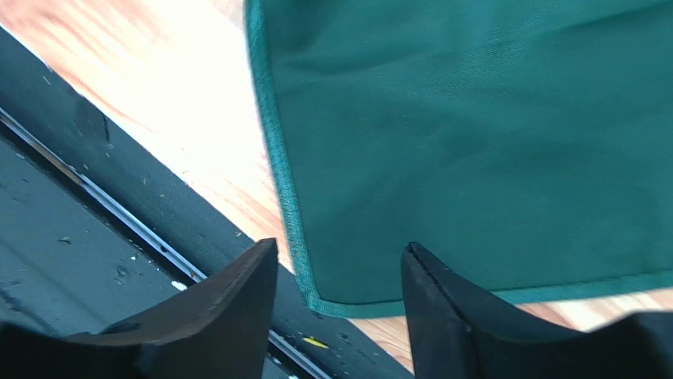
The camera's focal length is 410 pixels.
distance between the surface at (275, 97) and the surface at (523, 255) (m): 0.13
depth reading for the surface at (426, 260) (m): 0.12
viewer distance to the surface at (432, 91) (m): 0.18
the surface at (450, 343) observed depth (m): 0.08
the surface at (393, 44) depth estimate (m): 0.17
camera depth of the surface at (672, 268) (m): 0.18
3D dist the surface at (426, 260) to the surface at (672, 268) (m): 0.14
